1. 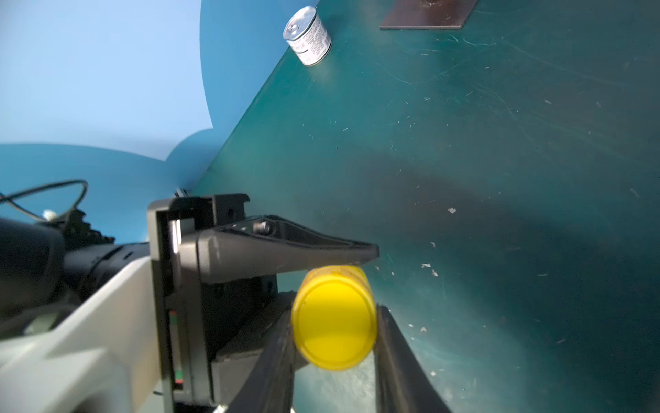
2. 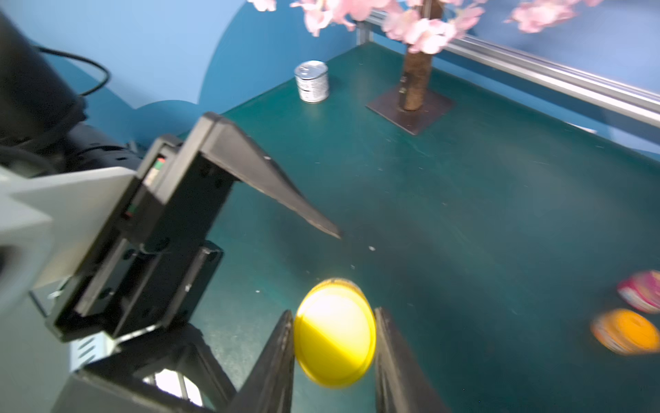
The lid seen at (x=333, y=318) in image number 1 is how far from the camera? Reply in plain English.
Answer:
The distance between the camera and the lid seen at (x=333, y=318) in image number 1 comes out to 8.8 centimetres.
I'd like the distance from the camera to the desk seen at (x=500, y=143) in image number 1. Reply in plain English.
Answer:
The distance from the camera to the desk seen at (x=500, y=143) in image number 1 is 24.2 centimetres.
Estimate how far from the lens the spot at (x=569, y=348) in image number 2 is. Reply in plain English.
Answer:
The camera is separated from the spot at (x=569, y=348) in image number 2 by 25.9 centimetres.
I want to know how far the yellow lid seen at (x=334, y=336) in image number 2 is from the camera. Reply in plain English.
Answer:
Relative to the camera, the yellow lid seen at (x=334, y=336) in image number 2 sits at a depth of 8.8 centimetres.
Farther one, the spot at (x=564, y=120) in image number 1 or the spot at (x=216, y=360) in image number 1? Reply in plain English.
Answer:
From the camera's viewpoint, the farther of the spot at (x=564, y=120) in image number 1 and the spot at (x=216, y=360) in image number 1 is the spot at (x=564, y=120) in image number 1.
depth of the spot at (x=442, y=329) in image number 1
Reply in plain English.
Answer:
As far as I can tell, the spot at (x=442, y=329) in image number 1 is 21.0 centimetres from the camera.
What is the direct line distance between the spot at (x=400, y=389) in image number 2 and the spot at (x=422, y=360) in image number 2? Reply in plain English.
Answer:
The segment joining the spot at (x=400, y=389) in image number 2 and the spot at (x=422, y=360) in image number 2 has a length of 25.5 centimetres.
